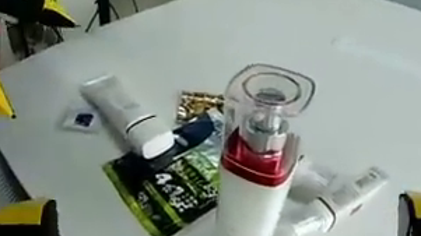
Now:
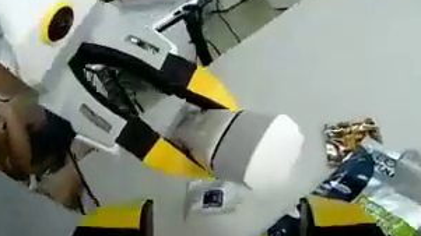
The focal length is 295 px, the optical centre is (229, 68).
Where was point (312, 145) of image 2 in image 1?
[168, 105]
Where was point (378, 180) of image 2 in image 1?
[212, 142]
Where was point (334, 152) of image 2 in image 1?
[184, 114]
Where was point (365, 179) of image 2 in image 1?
[202, 138]
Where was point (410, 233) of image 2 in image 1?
hidden
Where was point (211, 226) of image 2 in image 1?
[71, 151]
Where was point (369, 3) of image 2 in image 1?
[264, 8]
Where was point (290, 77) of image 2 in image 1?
[168, 50]
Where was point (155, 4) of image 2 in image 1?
out of view
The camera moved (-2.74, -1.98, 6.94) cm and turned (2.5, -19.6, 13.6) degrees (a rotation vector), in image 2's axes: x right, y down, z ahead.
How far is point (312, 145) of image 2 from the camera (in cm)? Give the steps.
In image 1: (168, 105)
Lens distortion: too large to triangulate
Estimated depth: about 31.5 cm
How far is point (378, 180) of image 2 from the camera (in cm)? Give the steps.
In image 1: (212, 142)
Lens distortion: too large to triangulate
Estimated depth: about 23.4 cm
